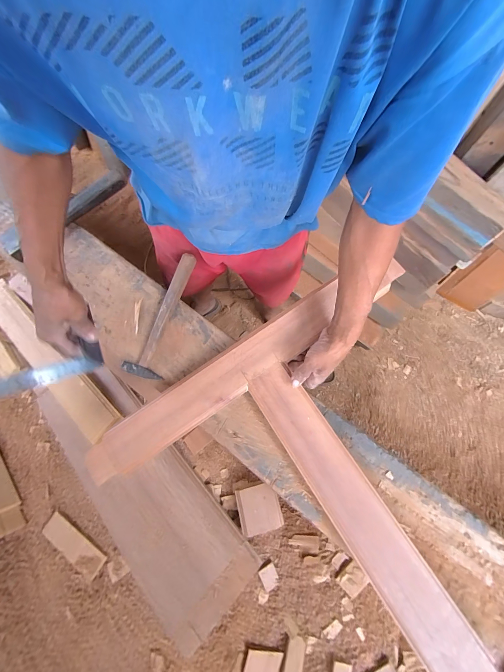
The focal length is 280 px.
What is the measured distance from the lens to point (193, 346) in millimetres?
595

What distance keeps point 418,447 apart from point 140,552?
100.1 centimetres

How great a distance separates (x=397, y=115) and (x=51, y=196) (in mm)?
437

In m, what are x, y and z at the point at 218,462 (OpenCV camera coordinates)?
(-0.078, 0.297, 0.691)

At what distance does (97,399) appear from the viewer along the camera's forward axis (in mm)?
723

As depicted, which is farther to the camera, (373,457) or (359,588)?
(359,588)

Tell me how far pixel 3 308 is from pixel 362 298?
3.388ft

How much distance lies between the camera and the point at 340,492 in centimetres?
47.7

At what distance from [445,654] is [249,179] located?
2.309 ft

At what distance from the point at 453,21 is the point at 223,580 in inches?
32.09

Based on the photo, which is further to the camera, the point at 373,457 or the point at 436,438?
the point at 436,438

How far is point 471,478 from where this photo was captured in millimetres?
1050

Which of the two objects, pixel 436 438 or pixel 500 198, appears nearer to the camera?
pixel 500 198

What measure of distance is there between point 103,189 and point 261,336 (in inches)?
21.30

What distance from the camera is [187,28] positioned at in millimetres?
161

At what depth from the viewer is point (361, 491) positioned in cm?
47.5

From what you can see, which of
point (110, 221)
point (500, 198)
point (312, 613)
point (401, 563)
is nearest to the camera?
point (401, 563)

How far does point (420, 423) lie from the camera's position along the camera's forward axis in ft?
3.733

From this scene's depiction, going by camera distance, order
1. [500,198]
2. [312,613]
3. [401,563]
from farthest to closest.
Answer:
[500,198] > [312,613] > [401,563]

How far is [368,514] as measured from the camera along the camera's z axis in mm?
469

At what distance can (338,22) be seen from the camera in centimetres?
15.5

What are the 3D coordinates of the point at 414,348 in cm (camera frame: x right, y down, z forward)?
(72.0, 5.0, 121.1)

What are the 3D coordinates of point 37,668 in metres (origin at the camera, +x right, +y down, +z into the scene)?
(-0.366, 0.565, 0.532)
